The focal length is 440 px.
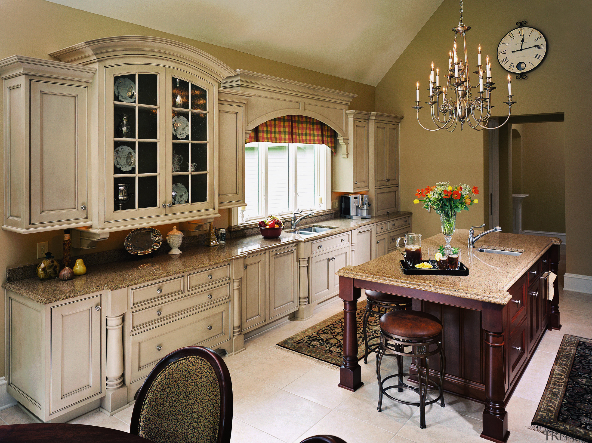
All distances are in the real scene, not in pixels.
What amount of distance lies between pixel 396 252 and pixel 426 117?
3206 mm

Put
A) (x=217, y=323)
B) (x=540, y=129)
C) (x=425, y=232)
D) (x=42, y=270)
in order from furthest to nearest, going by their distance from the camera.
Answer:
1. (x=540, y=129)
2. (x=425, y=232)
3. (x=217, y=323)
4. (x=42, y=270)

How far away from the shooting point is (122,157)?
2.88 m

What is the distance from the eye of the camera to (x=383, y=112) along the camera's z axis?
254 inches

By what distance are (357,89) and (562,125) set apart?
191 inches

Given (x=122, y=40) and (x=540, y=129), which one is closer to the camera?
(x=122, y=40)

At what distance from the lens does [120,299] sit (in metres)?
2.69

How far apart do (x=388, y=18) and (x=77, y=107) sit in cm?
403

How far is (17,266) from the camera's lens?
9.18 feet

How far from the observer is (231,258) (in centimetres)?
347

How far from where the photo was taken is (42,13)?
110 inches

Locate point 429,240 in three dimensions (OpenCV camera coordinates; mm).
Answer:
(1232, 171, 4016)

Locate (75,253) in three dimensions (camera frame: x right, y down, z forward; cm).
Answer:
(-154, 22, 304)

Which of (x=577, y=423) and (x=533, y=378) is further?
(x=533, y=378)

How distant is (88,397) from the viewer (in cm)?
264

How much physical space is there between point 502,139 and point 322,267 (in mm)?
4359

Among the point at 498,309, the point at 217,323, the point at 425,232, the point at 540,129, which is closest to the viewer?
the point at 498,309

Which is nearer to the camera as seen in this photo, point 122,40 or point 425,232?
point 122,40

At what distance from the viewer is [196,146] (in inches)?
132

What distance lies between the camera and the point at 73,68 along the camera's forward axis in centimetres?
260

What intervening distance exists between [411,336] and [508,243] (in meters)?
1.83

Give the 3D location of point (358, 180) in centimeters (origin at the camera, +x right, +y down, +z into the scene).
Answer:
(80, -53, 565)

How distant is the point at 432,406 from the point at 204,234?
2333 mm
